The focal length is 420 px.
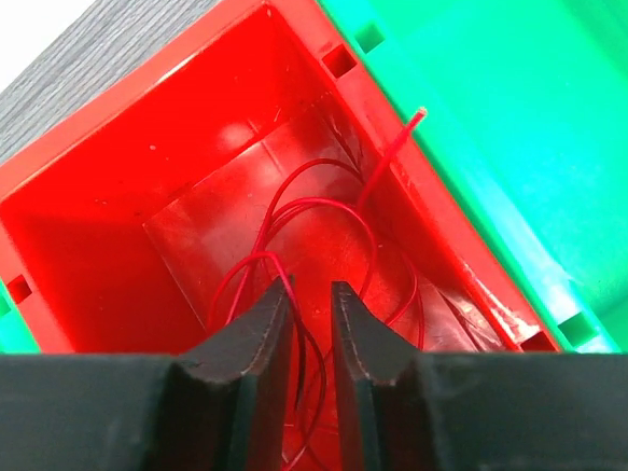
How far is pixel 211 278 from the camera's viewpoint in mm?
193

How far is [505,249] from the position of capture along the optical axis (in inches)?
4.00

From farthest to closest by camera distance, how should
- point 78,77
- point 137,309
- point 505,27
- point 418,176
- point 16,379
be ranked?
point 78,77 → point 505,27 → point 137,309 → point 418,176 → point 16,379

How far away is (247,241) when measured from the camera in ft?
0.626

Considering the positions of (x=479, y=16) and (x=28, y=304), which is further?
(x=479, y=16)

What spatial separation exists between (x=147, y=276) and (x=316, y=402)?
90 mm

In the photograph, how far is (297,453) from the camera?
18.1 centimetres

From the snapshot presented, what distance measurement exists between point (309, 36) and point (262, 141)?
3.21 inches

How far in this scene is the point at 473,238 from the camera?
0.339 feet

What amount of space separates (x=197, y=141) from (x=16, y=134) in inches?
4.87

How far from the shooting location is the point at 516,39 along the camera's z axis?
0.177 metres

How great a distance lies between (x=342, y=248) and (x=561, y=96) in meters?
0.111

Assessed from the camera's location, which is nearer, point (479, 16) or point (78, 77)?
point (479, 16)

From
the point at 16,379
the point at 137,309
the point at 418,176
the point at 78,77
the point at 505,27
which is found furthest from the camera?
the point at 78,77

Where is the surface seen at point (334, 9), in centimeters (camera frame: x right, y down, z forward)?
(0.5, -6.0, 11.1)

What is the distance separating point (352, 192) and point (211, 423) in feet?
0.470

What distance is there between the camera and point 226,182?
19.2cm

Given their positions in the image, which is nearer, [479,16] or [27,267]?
[27,267]

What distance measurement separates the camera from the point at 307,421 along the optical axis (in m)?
0.184

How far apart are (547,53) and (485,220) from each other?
117 mm

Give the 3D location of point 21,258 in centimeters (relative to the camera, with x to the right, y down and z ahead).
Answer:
(-8.5, 0.7, 12.2)

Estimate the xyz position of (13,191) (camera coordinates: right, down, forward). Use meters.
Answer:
(-0.089, -0.013, 0.124)

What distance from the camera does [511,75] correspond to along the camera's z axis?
0.580 ft
